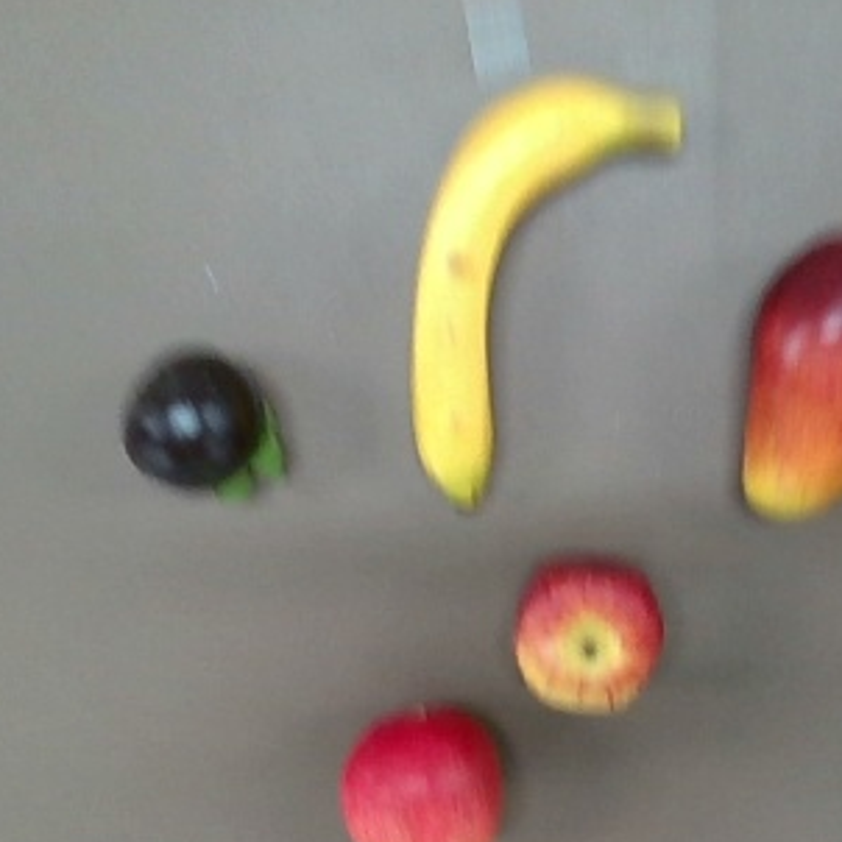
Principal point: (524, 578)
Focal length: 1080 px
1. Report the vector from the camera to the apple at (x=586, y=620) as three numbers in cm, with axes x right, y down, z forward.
(2.6, 1.8, 45.9)
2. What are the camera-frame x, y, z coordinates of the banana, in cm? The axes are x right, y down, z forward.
(1.1, -18.0, 43.6)
